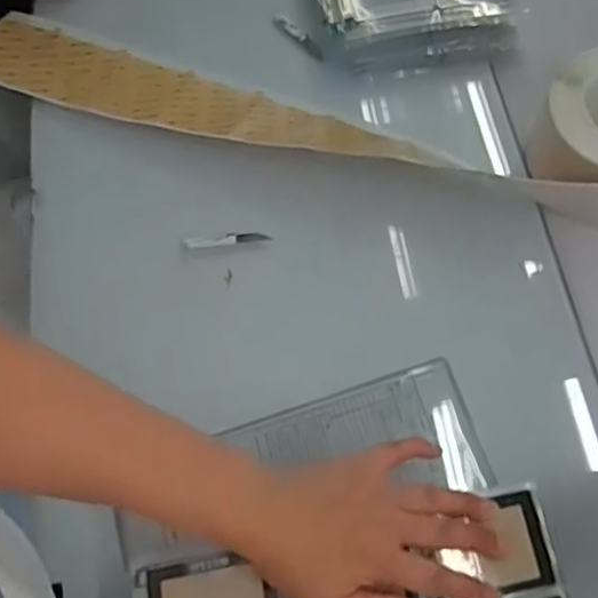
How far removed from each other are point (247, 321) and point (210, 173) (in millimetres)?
153

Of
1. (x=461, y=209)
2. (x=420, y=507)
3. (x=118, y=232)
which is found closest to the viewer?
(x=420, y=507)

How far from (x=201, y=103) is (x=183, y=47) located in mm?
329

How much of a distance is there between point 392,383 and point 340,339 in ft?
0.218

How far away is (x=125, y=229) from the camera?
0.657 metres

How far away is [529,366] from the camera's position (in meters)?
0.618

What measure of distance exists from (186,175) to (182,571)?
0.361 m

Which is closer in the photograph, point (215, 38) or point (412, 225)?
point (412, 225)

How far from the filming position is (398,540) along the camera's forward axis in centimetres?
43.9

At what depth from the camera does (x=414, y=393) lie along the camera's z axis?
23.00 inches

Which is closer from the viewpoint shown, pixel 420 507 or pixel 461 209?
pixel 420 507

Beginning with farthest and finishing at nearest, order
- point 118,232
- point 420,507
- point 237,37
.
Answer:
1. point 237,37
2. point 118,232
3. point 420,507

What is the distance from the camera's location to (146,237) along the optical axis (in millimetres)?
650

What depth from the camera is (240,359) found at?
618 mm

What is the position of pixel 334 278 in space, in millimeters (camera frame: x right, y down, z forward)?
(33, -20, 606)

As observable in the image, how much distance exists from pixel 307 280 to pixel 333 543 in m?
0.253

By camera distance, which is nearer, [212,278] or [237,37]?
[212,278]

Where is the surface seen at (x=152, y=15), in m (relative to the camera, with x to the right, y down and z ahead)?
(-0.210, -0.407, 0.914)

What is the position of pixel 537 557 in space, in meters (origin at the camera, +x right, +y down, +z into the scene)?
(0.166, 0.179, 0.458)

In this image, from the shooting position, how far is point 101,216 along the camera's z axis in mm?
669

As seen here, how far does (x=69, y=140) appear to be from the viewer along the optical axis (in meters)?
0.687

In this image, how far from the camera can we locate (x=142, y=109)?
0.687 meters

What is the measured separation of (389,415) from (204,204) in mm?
269
